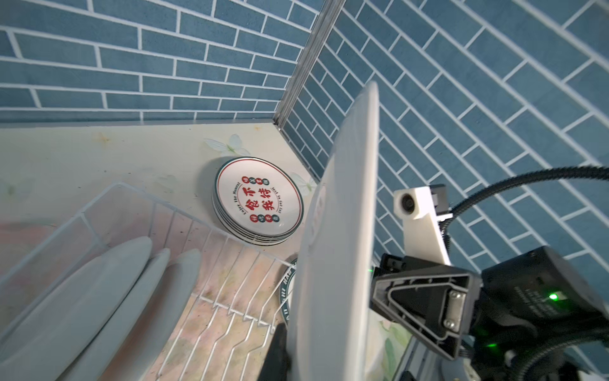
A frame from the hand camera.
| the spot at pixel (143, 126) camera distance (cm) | 47 |
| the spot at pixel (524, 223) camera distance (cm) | 43 |
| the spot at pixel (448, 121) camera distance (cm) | 47 |
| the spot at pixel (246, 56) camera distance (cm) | 53 |
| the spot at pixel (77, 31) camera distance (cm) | 33 |
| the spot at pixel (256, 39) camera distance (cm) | 52 |
